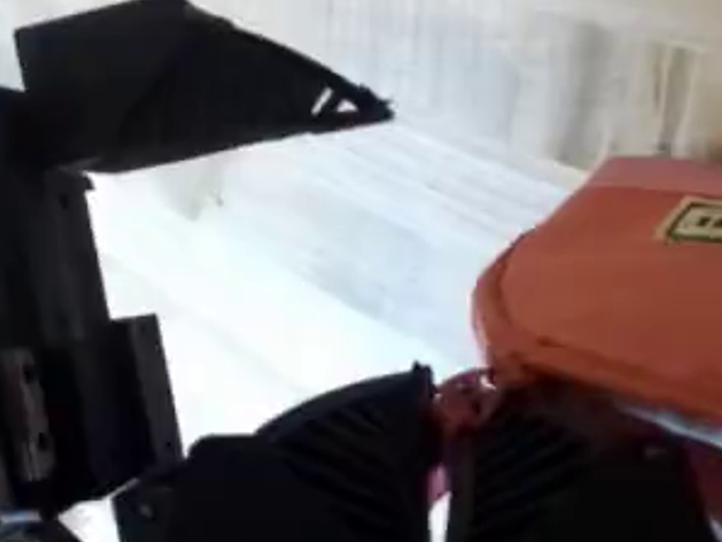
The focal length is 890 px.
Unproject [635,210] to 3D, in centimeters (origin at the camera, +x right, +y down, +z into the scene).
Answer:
(7.3, -1.6, 23.4)

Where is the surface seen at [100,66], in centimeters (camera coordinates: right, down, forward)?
(-7.2, -5.7, 25.8)

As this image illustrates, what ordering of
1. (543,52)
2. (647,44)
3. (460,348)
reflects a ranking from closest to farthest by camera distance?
1. (647,44)
2. (543,52)
3. (460,348)

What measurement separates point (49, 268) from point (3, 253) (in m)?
0.01

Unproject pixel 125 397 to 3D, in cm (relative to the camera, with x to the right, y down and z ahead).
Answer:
(-7.7, 4.2, 29.6)

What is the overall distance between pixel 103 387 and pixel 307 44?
0.18m

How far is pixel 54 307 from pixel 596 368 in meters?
0.16

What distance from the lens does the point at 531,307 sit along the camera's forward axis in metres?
0.22

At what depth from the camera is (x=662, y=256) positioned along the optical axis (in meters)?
0.22

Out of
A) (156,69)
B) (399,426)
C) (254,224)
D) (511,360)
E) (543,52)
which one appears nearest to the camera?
(399,426)

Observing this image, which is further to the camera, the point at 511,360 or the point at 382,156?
the point at 382,156

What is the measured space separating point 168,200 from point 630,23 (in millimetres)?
275

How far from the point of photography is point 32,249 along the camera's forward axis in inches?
10.50

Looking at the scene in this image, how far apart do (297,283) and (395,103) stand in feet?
0.34

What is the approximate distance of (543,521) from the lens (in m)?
0.12

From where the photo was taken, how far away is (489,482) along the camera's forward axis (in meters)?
0.14

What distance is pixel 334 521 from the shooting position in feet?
0.42

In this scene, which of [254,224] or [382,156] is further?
[254,224]

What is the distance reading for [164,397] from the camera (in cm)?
31.1

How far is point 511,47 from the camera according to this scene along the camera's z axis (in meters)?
0.32

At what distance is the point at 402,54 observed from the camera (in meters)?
0.35

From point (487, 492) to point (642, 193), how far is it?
0.13 m

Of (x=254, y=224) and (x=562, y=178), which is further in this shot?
(x=254, y=224)
